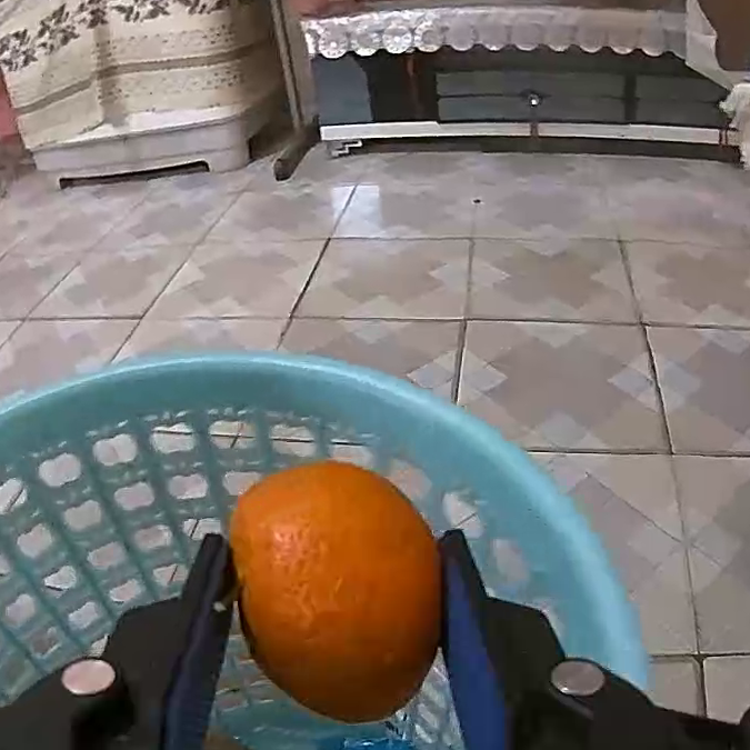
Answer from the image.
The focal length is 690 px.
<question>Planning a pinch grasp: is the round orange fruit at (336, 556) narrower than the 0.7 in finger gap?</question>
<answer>No.</answer>
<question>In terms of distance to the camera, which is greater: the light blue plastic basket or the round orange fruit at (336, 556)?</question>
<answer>The light blue plastic basket, by depth.</answer>
